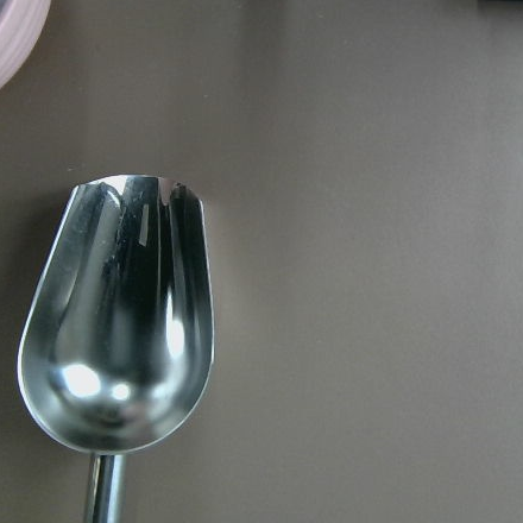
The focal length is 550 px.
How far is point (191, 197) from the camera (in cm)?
31.0
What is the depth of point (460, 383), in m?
0.337
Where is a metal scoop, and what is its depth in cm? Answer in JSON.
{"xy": [117, 351], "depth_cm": 29.6}
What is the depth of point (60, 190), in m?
0.315
